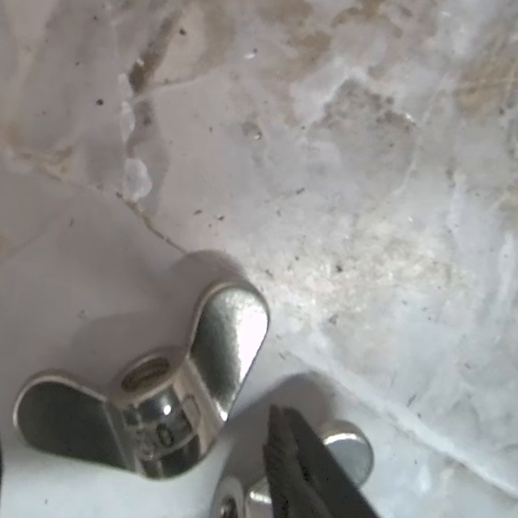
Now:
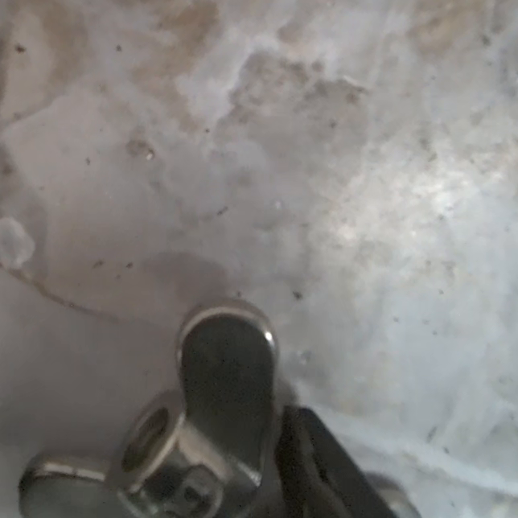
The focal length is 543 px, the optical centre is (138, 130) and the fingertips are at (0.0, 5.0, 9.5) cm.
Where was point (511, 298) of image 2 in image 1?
[485, 302]
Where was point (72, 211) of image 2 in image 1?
[189, 166]
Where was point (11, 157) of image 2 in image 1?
[153, 112]
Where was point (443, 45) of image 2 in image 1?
[474, 107]
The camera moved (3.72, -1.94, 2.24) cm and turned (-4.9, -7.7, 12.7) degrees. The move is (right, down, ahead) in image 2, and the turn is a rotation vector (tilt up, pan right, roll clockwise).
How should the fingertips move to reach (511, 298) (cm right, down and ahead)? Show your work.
In image 1: (485, 302)
Lens distortion: small
With the camera's turn undone = (485, 302) rotated by (4.9, 7.7, -12.7) degrees = (618, 173)
Parallax in y = 173 - 298 = -125 px
Pixels from centre = 173 - 130 = 43 px
Depth = (focal length × move down - pixels from centre × move ahead) / parallax = (543 × (-1.94) - 43 × 2.24) / (-125) = (-1053.42 - 96.32) / (-125) = -1149.74 / (-125) = 9.2 cm
Right of the camera ≈ 6.4 cm
Down from the camera ≈ 2.7 cm
From the fingertips = (right, down, depth) - fingertips = (6.4, 2.7, 9.2) - (0.0, 5.0, 9.5) = (6.4, -2.3, -0.3) cm
If I closed now, would that point be between the fingertips? no
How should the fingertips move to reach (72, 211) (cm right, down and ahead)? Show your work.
In image 1: (189, 166)
Lens distortion: small
With the camera's turn undone = (189, 166) rotated by (4.9, 7.7, -12.7) degrees = (265, 100)
Parallax in x = 265 - 72 = 193 px
Pixels from centre = 265 - 138 = 127 px
Depth = (focal length × move right - pixels from centre × move ahead) / parallax = (543 × 3.72 - 127 × 2.24) / 193 = (2019.96 - 284.48) / 193 = 1735.48 / 193 = 9.0 cm
Right of the camera = (x - centre x) × depth / focal length = (72 - 138) × 9.0 / 543 = -1.1 cm
Down from the camera = (y - centre y) × depth / focal length = (211 - 130) × 9.0 / 543 = 1.3 cm
From the fingertips = (right, down, depth) - fingertips = (-1.1, 1.3, 9.0) - (0.0, 5.0, 9.5) = (-1.1, -3.7, -0.5) cm
If I closed now, would that point be between the fingertips? no
